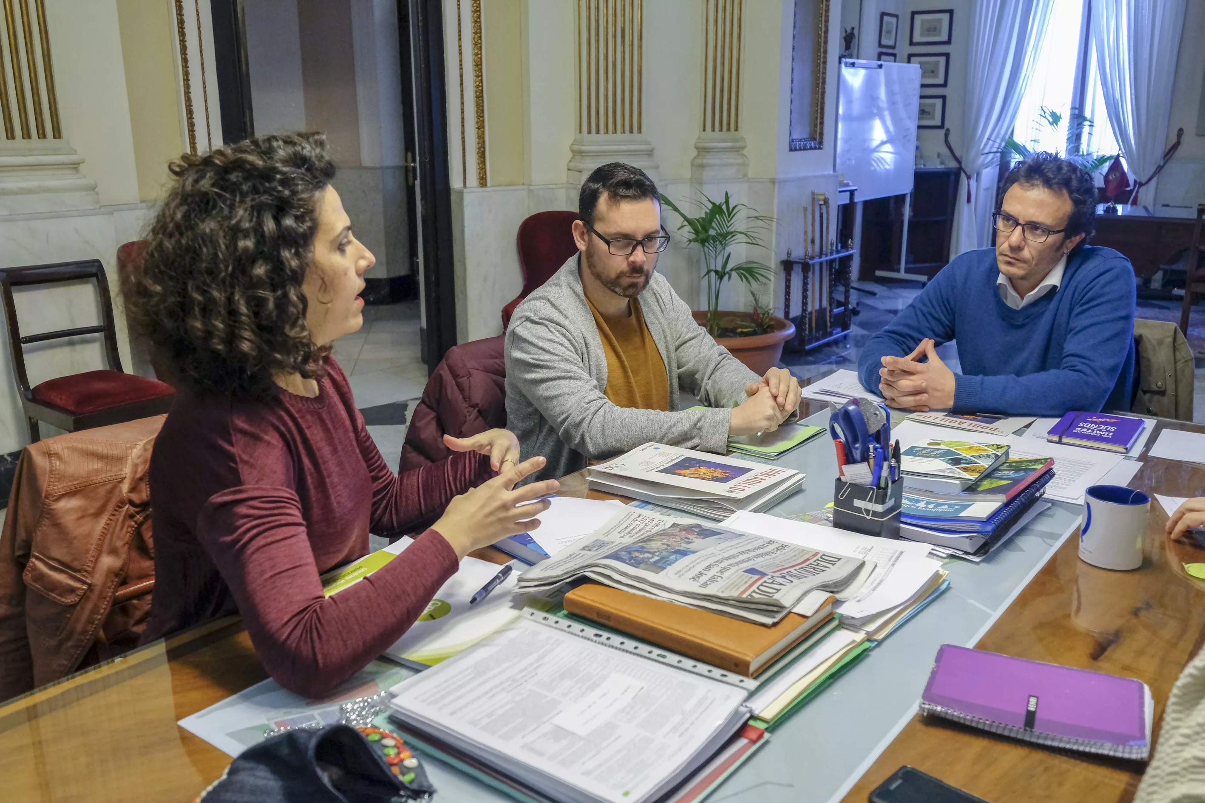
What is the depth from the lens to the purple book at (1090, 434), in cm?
189.5
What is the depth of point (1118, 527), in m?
1.314
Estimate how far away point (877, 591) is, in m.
1.312
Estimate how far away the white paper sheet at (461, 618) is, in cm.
116.4
